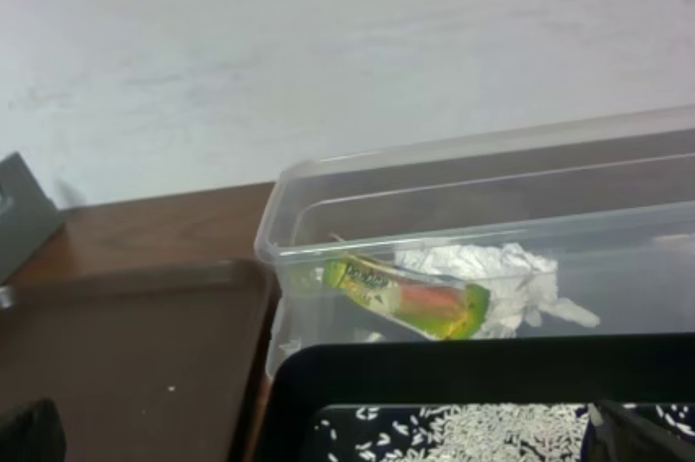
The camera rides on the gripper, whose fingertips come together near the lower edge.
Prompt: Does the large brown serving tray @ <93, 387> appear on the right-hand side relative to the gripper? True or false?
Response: False

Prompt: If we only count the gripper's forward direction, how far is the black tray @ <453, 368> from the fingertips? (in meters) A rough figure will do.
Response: 0.17

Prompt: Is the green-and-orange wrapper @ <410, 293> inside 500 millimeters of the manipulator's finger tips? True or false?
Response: True

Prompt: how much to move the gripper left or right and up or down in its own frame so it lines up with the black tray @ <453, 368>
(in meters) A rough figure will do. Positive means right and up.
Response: [0.08, -0.11]

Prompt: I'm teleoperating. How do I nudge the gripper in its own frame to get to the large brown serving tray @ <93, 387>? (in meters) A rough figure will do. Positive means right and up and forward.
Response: [-0.16, -0.17, 0.22]

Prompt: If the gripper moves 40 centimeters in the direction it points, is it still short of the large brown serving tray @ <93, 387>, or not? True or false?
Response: False

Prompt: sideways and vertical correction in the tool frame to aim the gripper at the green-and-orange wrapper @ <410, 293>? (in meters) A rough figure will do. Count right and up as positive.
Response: [0.05, -0.08]

